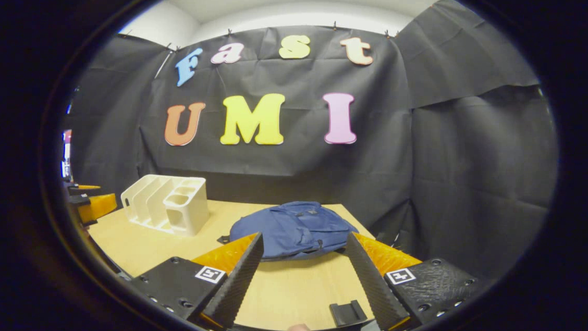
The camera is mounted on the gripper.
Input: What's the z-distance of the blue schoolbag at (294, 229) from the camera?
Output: 42.5cm
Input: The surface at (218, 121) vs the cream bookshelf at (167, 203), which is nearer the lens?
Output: the cream bookshelf at (167, 203)
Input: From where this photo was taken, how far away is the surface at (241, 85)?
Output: 84.8cm
